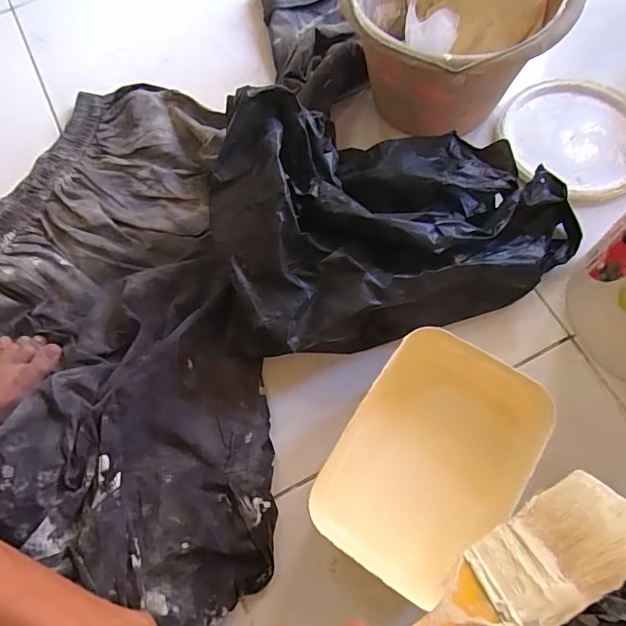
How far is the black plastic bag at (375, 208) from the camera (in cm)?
47.0
